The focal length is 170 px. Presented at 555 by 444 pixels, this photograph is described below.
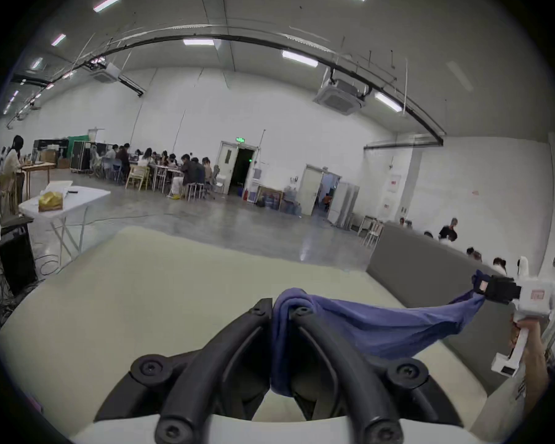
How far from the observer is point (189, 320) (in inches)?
19.89

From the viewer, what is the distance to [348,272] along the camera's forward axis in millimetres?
1313

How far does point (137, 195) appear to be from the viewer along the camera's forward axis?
345.5 cm

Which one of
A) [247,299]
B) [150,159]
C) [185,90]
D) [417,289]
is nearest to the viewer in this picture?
[247,299]

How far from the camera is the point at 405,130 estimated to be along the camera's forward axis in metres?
6.162

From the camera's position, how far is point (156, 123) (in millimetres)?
5561

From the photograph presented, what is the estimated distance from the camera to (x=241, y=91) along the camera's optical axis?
5.852 metres

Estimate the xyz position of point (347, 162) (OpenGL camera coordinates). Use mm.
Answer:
(3160, 2710, -7283)

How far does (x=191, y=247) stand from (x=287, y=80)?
7.729 metres

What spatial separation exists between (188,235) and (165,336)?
2.245m

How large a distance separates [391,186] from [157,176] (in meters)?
9.630

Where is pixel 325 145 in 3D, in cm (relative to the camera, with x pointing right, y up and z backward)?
(207.3, 335.3, -695.1)

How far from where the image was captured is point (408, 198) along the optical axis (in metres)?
6.650

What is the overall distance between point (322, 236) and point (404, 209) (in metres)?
5.133

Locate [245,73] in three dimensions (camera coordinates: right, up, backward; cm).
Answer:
(-140.9, 631.5, -559.9)

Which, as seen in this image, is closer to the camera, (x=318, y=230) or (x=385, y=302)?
(x=385, y=302)

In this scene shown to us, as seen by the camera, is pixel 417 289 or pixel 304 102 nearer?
pixel 417 289

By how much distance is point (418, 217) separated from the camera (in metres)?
6.171

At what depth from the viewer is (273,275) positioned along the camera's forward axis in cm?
99.7

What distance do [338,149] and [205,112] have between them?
19.523ft

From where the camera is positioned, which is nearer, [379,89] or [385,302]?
[385,302]

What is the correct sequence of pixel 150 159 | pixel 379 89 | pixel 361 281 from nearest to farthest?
pixel 361 281, pixel 379 89, pixel 150 159

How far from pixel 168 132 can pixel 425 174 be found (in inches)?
452.12
